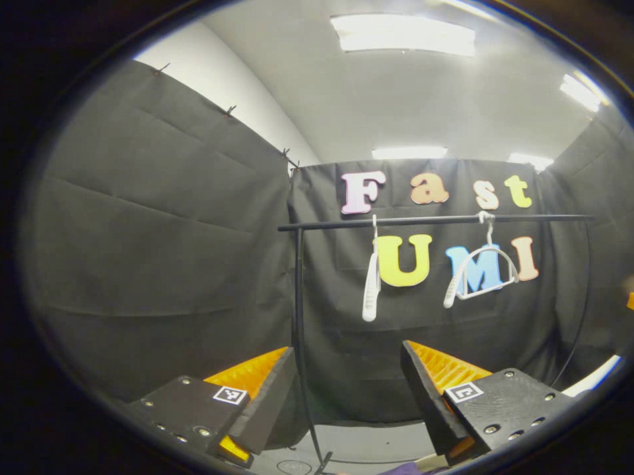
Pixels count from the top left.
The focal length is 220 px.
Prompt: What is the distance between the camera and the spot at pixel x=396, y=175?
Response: 122.2 centimetres.

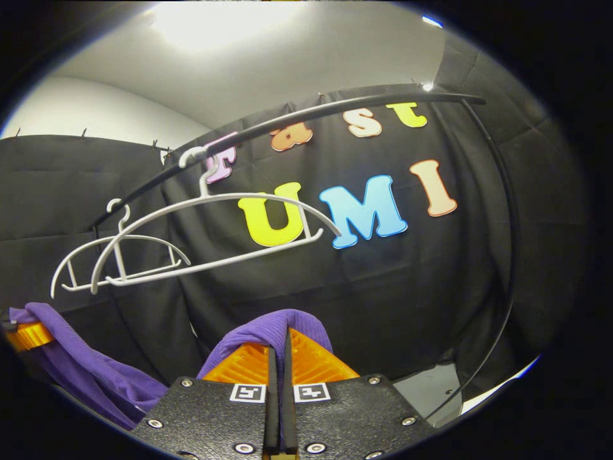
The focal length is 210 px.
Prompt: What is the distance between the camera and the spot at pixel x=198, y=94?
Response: 166.4 centimetres.

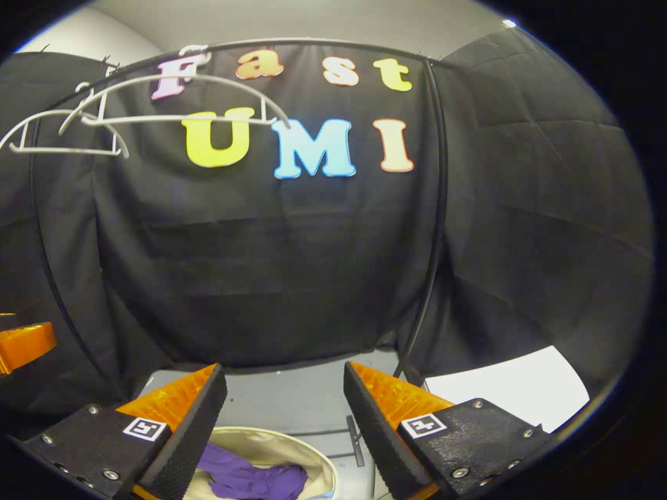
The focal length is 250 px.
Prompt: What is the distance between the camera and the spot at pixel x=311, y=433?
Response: 74.5 centimetres.

